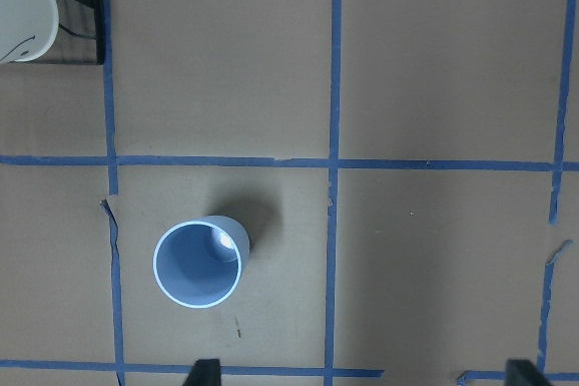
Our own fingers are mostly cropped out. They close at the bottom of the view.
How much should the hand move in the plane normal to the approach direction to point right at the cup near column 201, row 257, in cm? Left by 14.7 cm and down by 3.8 cm
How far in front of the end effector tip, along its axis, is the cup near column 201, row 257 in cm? 34.0 cm
